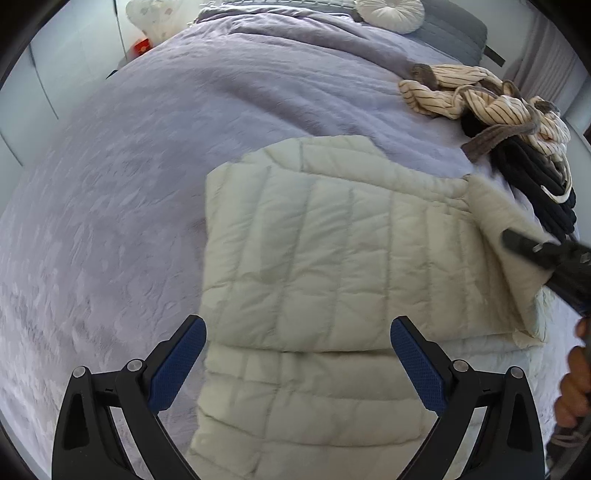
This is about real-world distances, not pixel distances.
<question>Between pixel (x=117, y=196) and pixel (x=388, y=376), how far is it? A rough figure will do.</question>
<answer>356 mm or so.</answer>
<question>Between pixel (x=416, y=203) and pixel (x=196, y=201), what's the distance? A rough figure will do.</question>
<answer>Roughly 238 mm.</answer>
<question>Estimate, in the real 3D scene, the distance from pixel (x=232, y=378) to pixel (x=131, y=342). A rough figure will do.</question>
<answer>The distance is about 110 mm.</answer>
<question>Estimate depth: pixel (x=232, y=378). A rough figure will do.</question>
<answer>It's roughly 142 mm from the lens.</answer>
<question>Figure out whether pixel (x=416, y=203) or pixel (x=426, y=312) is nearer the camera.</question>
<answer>Pixel (x=426, y=312) is closest.</answer>
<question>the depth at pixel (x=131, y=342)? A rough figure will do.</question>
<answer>I'd estimate 159 mm.</answer>
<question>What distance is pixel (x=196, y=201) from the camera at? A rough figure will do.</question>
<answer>Somewhere near 227 mm.</answer>
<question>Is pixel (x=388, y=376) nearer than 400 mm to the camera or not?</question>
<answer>Yes</answer>
